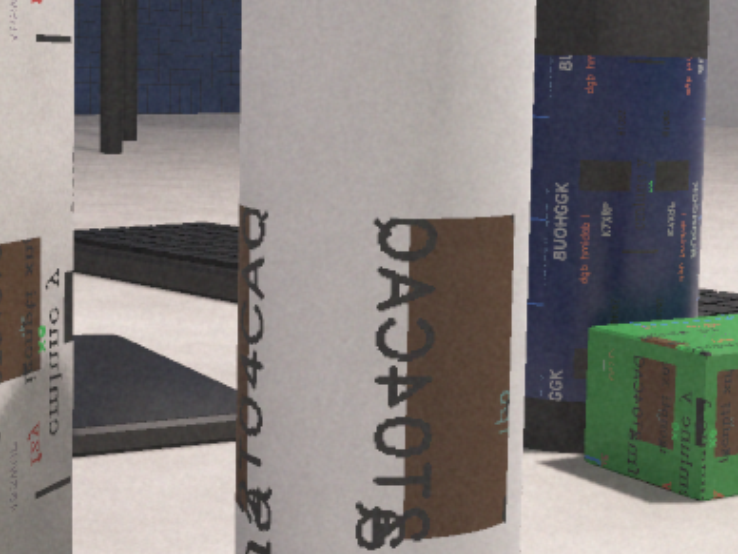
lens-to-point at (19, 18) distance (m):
0.272
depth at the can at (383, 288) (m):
0.261
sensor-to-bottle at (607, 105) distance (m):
0.432
